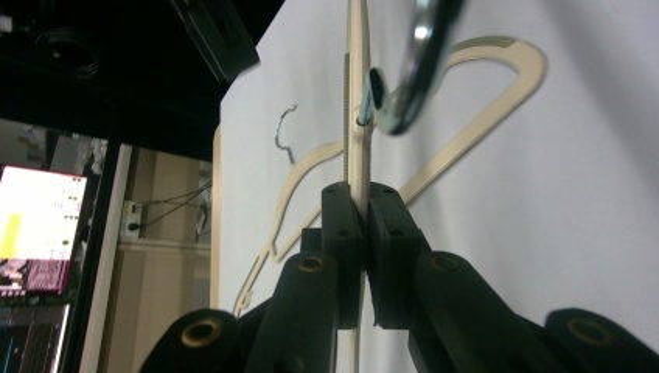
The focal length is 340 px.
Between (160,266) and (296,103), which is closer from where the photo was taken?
(296,103)

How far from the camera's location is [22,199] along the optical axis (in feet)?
4.768

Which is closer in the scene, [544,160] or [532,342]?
[532,342]

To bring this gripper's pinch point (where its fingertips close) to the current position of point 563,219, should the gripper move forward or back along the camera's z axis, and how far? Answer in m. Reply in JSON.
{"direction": "forward", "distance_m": 0.043}

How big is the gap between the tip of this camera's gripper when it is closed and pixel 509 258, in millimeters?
106

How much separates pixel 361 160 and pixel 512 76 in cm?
14.0

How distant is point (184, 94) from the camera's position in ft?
4.253

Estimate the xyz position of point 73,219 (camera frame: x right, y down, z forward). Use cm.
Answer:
(-119.0, 15.5, 155.5)

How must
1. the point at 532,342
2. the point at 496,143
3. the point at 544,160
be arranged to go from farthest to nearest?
the point at 496,143, the point at 544,160, the point at 532,342

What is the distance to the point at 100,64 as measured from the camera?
1119mm

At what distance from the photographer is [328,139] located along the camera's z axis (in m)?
0.325

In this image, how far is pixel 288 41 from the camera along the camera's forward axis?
1.460 ft

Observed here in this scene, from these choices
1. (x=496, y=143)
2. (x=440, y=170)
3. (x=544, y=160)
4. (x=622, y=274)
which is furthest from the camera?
(x=440, y=170)

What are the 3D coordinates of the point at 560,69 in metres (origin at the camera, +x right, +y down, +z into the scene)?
(0.118, -0.060, 0.171)

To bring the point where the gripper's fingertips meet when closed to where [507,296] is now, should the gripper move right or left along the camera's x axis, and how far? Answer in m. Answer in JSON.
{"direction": "right", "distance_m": 0.081}

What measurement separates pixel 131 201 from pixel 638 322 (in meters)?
1.697

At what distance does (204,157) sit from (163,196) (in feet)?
1.239

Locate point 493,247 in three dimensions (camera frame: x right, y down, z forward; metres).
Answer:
(0.088, 0.033, 0.180)

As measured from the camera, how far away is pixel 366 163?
102mm

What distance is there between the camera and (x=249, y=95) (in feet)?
1.697

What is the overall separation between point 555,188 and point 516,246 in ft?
0.111

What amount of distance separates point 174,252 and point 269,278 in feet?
4.510

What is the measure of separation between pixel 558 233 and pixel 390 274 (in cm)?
12.1

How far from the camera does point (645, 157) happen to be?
0.452ft

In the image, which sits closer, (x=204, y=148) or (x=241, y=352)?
(x=241, y=352)

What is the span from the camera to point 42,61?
1.050 m

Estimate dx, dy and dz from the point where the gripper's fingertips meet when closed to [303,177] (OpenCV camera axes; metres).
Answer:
(-0.036, -0.016, 0.234)
